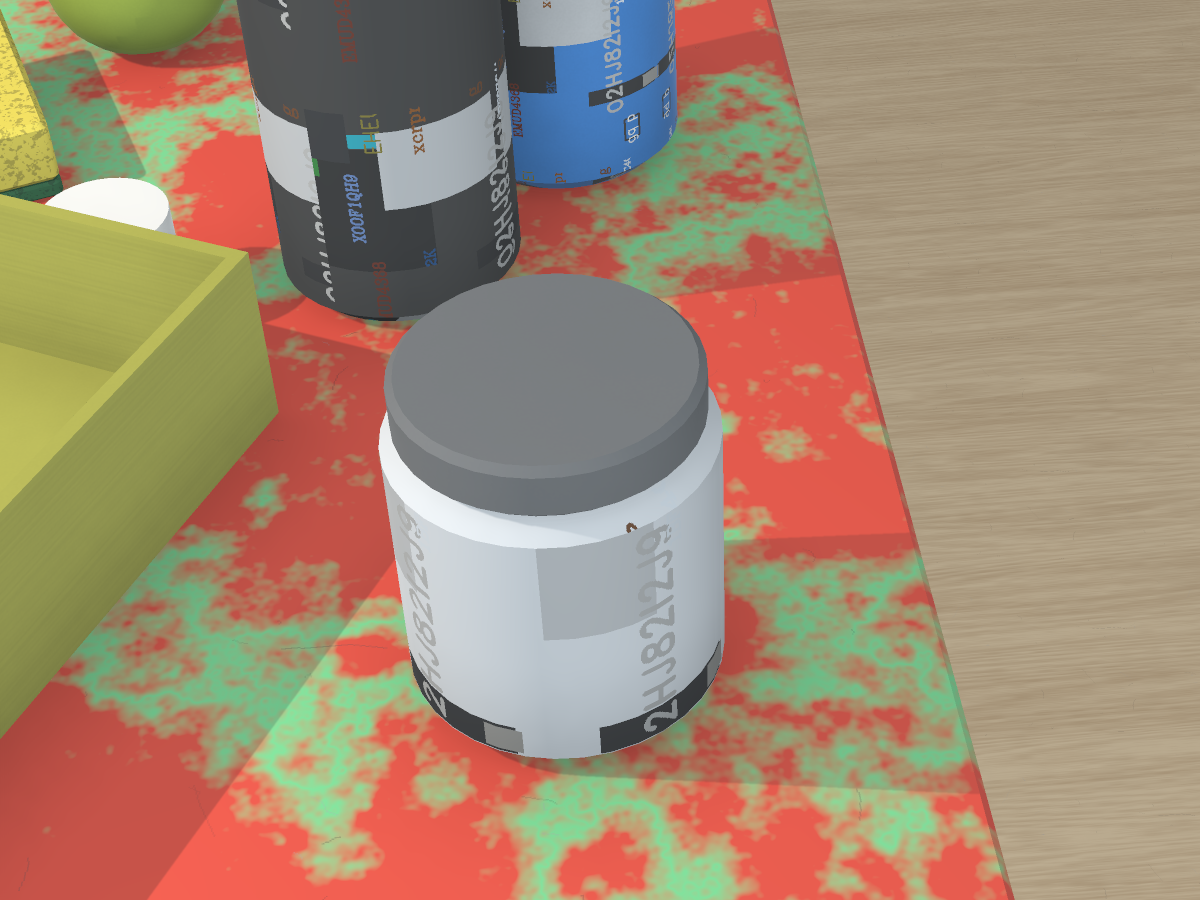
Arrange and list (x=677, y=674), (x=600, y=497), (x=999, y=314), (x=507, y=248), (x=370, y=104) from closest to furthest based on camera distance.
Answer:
(x=600, y=497), (x=677, y=674), (x=370, y=104), (x=507, y=248), (x=999, y=314)

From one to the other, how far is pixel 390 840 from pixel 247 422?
159mm

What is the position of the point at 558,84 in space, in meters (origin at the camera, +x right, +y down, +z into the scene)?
(-0.014, -0.120, 0.675)

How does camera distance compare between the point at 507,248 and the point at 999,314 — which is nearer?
the point at 507,248

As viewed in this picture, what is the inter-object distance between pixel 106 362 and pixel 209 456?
66 millimetres

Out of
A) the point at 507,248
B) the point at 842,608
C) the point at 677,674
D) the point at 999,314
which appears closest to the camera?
the point at 677,674

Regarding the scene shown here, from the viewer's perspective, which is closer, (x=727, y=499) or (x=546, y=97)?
(x=727, y=499)

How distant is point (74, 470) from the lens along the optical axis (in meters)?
0.530

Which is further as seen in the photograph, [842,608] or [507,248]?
[507,248]

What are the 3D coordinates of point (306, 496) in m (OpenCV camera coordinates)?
(-0.085, 0.013, 0.593)

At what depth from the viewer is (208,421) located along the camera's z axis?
58.6 cm

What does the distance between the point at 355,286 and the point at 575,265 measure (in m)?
0.076

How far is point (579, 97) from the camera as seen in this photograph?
26.72 inches

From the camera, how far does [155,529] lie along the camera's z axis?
0.573 m

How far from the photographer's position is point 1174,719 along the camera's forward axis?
4.681ft

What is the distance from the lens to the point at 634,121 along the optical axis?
694 mm

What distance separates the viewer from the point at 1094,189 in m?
1.921

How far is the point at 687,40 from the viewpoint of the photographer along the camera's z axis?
2.562 feet

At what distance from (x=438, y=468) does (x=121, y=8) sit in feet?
1.196

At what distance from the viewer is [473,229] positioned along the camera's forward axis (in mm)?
638

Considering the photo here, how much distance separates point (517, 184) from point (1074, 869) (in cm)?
79.6

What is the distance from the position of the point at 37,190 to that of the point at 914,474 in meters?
1.025

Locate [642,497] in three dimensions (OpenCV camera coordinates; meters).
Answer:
(0.010, 0.011, 0.465)
